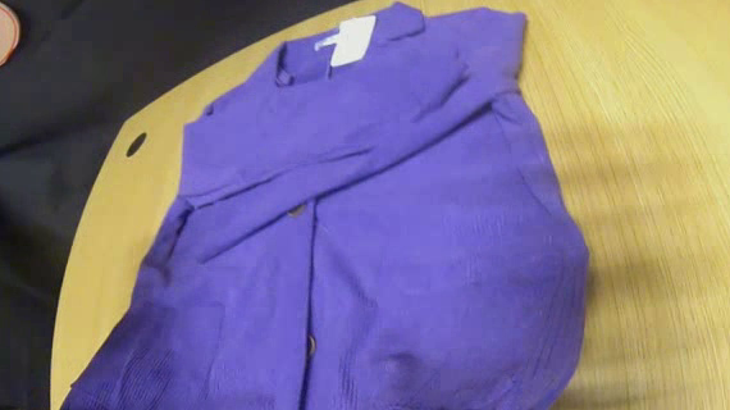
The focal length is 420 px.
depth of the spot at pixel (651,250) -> 20.6 cm.
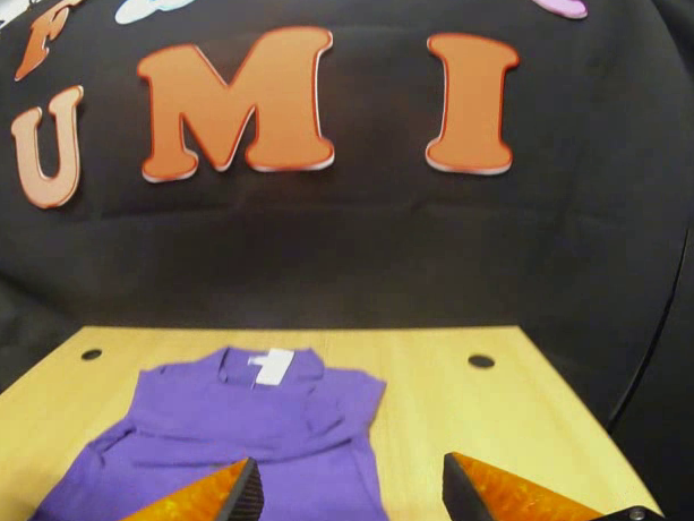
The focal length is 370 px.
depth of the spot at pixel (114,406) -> 47.5 cm.
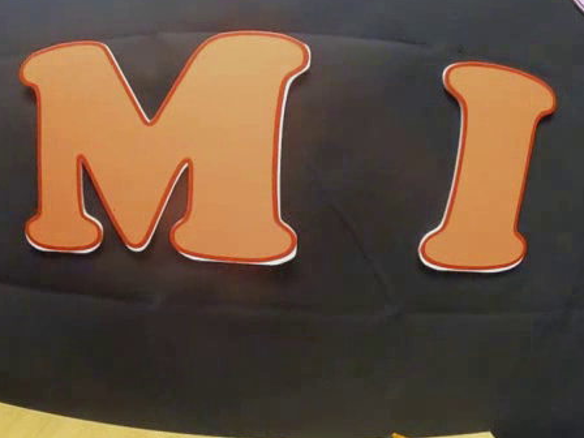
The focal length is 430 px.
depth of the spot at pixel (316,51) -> 43.3 cm.
